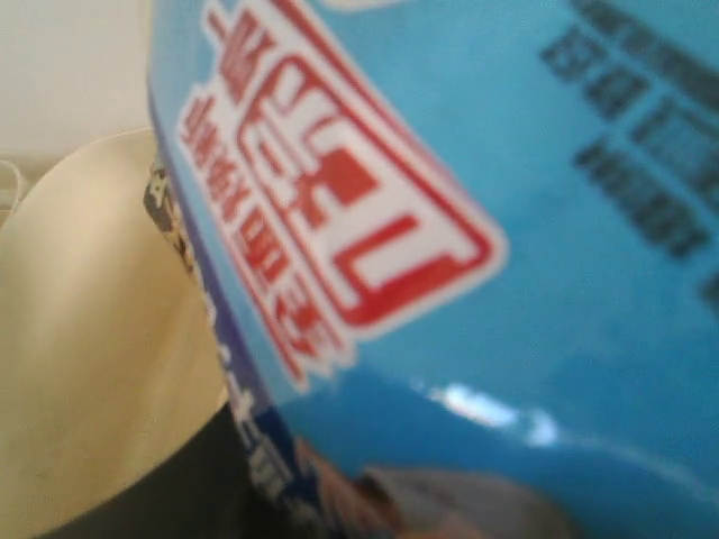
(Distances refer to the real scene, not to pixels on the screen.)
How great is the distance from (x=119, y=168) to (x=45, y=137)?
0.159 feet

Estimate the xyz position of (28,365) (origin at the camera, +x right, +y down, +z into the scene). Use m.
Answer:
(-0.184, 0.067, 0.313)

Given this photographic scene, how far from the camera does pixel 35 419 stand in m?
0.314

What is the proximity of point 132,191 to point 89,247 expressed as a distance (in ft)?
0.143

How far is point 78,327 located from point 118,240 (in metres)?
0.059

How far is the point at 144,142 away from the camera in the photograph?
0.322 metres

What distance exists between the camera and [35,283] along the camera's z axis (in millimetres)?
321

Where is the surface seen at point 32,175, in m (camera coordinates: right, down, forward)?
(-0.203, -0.044, 0.348)

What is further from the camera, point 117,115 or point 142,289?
point 142,289

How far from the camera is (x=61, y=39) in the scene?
27.1 cm

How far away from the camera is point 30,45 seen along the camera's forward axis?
0.279 metres

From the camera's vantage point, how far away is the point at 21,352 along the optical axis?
311mm

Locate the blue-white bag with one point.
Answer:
[471,225]

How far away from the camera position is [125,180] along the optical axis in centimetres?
35.0

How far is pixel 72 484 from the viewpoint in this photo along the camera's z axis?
33.5cm

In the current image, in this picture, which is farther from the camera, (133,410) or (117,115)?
(133,410)

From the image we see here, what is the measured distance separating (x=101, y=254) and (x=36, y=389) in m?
0.087

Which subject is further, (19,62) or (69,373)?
(69,373)
